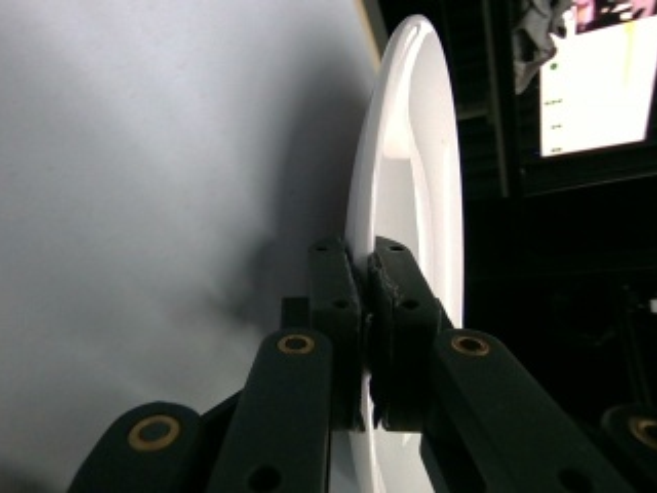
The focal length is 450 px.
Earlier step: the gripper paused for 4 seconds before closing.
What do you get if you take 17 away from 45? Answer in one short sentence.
Taking 17 away from 45 leaves 28.

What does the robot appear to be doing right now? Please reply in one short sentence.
It seems to be gripping a white plate by its rim, perhaps to pick it up or put it down.

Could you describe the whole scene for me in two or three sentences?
A black two-fingered gripper is pinching the edge of a white plate, with a plain pale grey surface to the left. The background on the right is mostly dark, with a bright screen and a piece of grey cloth near the top corner.

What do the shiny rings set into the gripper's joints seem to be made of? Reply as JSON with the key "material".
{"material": "metal"}

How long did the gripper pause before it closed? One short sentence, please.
The gripper paused for 4 seconds before closing.

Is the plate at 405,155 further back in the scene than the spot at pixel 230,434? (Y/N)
Y.

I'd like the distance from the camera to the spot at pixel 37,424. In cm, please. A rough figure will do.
~6 centimeters.

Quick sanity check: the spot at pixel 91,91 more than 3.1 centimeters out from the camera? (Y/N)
Y.

